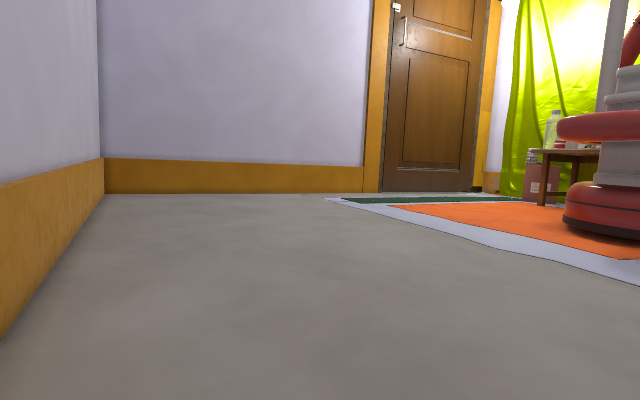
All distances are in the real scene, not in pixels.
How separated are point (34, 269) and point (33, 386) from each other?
26.2cm

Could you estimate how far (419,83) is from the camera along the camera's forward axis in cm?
234.2

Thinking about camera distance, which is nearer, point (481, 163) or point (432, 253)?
point (432, 253)

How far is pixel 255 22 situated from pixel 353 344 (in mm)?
1817

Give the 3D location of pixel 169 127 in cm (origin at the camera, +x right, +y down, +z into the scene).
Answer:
(-72.0, -34.7, 172.2)

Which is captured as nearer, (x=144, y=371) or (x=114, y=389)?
(x=114, y=389)

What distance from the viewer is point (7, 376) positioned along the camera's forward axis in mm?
334

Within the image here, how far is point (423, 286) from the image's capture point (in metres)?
0.63

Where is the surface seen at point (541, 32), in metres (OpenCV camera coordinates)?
(1.405, -1.063, 2.284)

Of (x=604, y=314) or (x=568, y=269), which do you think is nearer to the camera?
(x=604, y=314)

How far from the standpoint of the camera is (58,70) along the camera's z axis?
776 mm

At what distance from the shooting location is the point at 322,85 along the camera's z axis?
2.05 metres

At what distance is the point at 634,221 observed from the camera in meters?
1.03

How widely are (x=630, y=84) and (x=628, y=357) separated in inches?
38.79

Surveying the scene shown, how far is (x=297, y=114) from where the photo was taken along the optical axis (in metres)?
2.00

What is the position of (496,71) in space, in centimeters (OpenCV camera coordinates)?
(128.8, -93.7, 262.6)

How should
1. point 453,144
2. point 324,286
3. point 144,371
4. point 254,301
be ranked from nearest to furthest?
1. point 144,371
2. point 254,301
3. point 324,286
4. point 453,144

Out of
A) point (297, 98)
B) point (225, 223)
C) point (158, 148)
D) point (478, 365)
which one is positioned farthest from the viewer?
point (297, 98)

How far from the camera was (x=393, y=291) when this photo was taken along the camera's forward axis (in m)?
0.60

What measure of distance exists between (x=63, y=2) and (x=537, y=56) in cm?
250.3

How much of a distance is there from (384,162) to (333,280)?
5.714 ft

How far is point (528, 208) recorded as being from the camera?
1.84 metres

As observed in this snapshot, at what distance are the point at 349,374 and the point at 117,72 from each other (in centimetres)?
171.5
